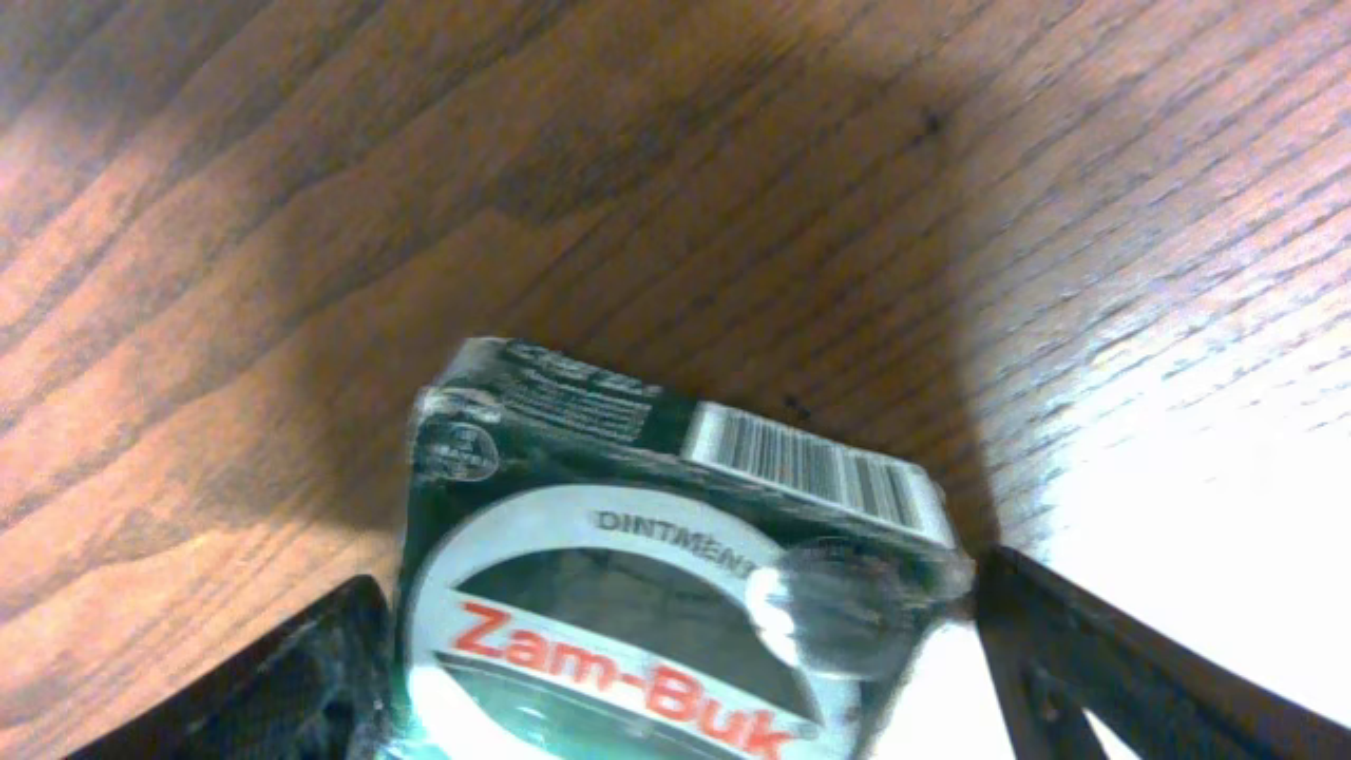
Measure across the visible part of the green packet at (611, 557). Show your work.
Real span ≈ 6.6 cm
Endpoints: (404, 544), (969, 581)
Span in the image = √((969 - 404)² + (581 - 544)²) = 566 px
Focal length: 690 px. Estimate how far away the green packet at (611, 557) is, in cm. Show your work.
Distance = focal length × real span / span in the image = 690 × 6.6 / 566 = 8.0 cm
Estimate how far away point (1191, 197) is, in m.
0.077
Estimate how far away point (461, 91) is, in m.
0.088
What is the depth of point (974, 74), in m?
0.077
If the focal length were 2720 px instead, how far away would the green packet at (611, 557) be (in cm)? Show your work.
Distance = focal length × real span / span in the image = 2720 × 6.6 / 566 = 31.7 cm
